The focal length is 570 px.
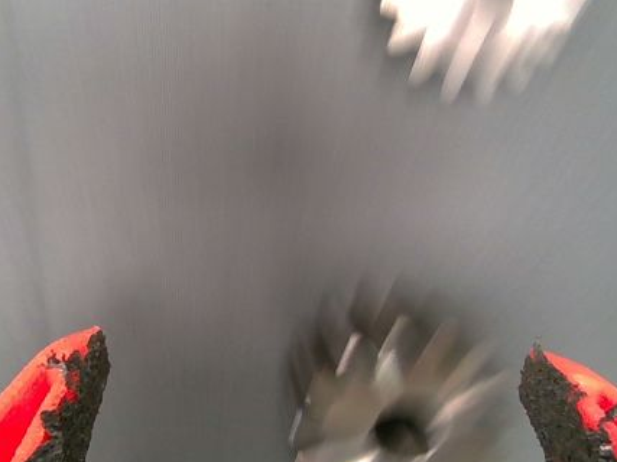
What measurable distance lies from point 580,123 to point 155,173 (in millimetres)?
115

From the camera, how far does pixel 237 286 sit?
15.2 centimetres

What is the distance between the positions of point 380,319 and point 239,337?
4.0 centimetres

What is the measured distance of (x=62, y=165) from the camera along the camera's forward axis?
0.446ft

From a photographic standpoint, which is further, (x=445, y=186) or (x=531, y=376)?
(x=445, y=186)

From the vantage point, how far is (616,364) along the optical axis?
0.181 m

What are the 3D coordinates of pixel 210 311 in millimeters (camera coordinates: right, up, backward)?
(-27, -22, -153)

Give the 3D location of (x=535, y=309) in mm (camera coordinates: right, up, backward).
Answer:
(66, -23, -171)

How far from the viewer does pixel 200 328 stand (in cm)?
15.3

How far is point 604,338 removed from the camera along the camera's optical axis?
17.8cm

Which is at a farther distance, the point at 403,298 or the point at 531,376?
the point at 403,298

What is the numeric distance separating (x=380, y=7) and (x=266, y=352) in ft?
0.315

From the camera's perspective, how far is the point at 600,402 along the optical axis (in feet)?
0.281

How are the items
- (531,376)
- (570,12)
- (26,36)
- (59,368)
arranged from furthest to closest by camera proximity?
(570,12) > (26,36) > (531,376) > (59,368)

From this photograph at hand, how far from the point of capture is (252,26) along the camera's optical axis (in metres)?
0.137

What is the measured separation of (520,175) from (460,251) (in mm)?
27

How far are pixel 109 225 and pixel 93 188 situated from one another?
1.0cm

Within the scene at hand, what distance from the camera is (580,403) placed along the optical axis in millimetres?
86

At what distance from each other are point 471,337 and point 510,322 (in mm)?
12

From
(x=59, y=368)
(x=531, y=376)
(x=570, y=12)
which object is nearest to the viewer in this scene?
(x=59, y=368)

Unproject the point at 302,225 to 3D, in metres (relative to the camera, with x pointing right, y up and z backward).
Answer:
(-0.002, 0.001, -0.152)

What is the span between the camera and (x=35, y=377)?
78 mm

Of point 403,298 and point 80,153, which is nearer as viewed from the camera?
point 80,153
